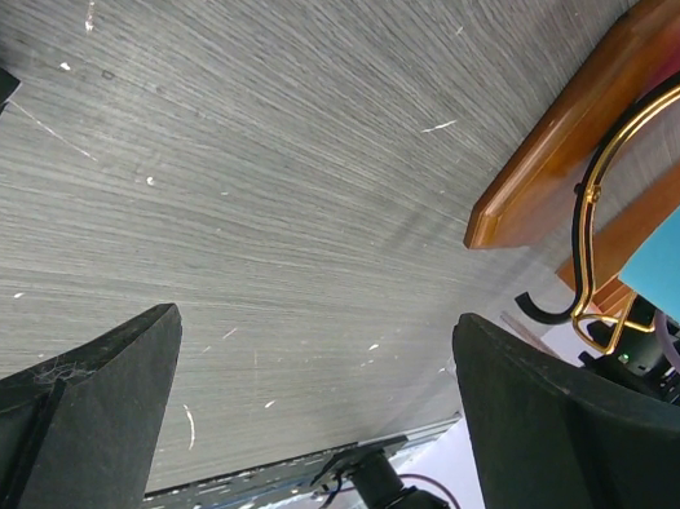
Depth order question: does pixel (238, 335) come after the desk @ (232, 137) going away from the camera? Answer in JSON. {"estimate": true}
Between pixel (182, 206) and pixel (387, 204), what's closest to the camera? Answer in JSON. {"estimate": "pixel (182, 206)"}
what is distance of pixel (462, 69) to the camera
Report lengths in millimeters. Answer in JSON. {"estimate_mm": 256}
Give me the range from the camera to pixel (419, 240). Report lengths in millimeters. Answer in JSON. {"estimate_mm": 364}
